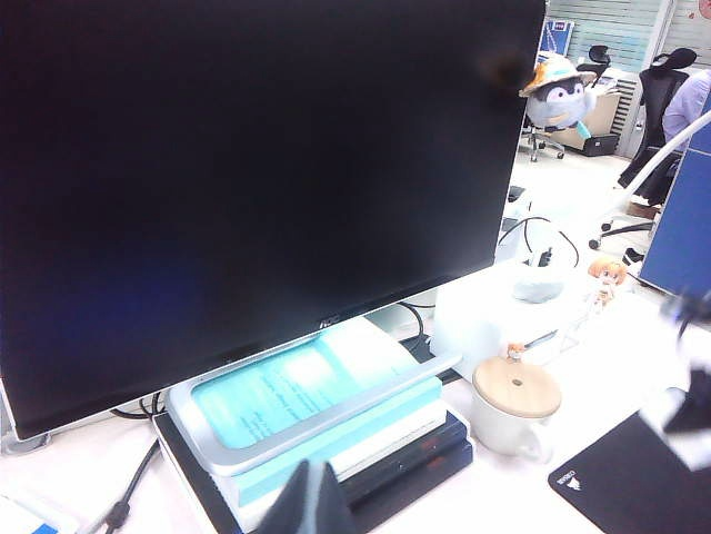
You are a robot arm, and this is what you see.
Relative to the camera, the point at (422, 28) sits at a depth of 430 mm.
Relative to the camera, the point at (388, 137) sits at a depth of 453 mm.
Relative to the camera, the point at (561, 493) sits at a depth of 564 mm.
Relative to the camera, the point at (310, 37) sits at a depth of 370 mm.
